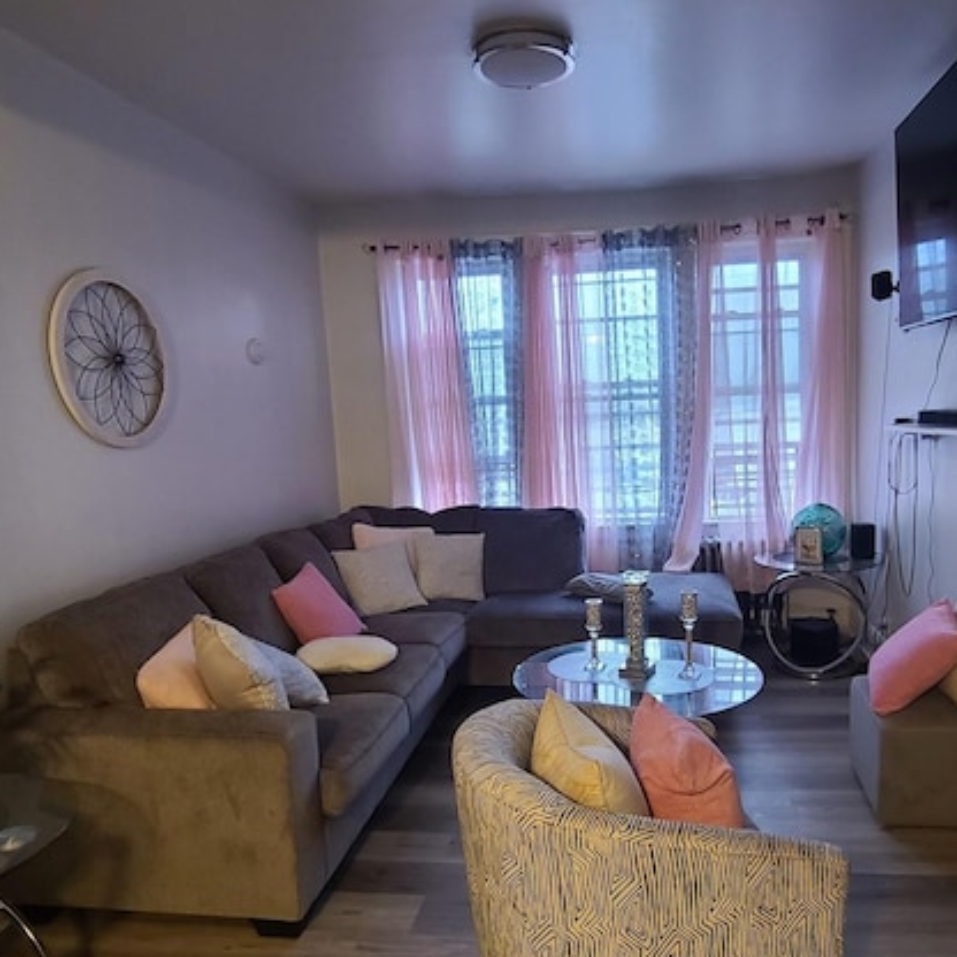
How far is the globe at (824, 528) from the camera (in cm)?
404.3
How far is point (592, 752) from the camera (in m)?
1.537
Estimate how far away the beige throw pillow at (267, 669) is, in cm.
232.4
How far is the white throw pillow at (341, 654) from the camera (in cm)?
303.1
